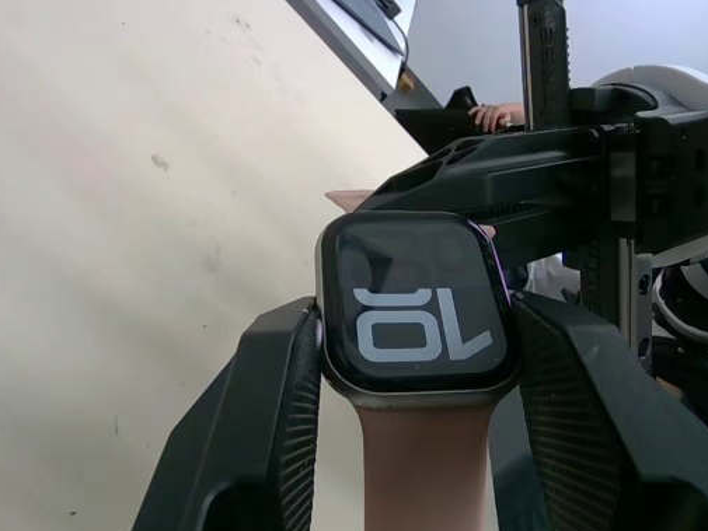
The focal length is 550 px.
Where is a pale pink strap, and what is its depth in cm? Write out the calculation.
Location: (424, 454)
Edge pixels: (364, 501), (482, 500)
Span in the image = sqrt((482 - 364)**2 + (501 - 500)**2) = 118 px
Real span ~ 2.0 cm
Distance = focal length * real span / span in the image = 550 * 2.0 / 118 = 9.3 cm
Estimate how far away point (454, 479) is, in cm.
9.2
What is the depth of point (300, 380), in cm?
7.9
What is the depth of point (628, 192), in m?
0.140
